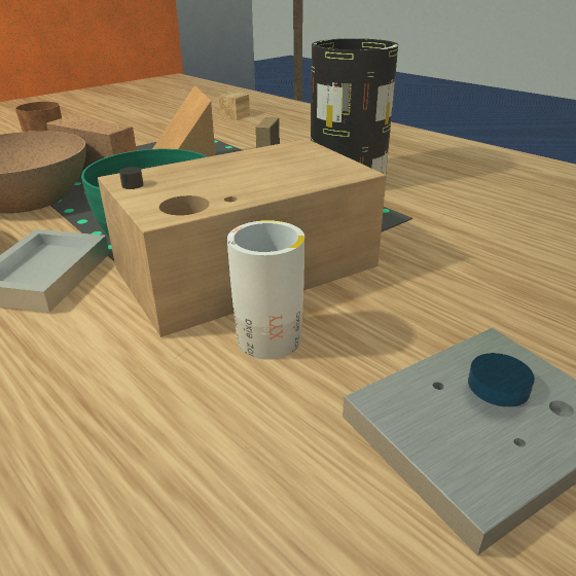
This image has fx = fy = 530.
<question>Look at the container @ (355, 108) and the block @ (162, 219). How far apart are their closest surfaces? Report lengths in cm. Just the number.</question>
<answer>7</answer>
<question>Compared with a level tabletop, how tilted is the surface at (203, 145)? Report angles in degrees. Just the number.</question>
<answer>90</answer>
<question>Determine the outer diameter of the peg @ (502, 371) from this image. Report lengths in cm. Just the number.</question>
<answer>3</answer>
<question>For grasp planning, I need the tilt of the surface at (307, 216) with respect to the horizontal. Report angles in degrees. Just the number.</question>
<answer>90</answer>
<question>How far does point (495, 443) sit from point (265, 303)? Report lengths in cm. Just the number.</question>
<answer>14</answer>
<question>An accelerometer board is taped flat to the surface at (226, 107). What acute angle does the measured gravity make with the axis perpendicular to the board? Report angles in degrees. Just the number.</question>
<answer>90</answer>
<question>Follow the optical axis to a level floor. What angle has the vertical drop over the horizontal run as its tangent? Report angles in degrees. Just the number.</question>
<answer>32</answer>
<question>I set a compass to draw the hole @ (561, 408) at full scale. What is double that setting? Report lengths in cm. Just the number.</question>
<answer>1</answer>
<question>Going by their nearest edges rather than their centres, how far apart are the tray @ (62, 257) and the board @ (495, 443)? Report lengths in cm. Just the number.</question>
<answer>22</answer>
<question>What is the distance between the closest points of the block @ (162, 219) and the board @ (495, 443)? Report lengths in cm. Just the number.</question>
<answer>11</answer>
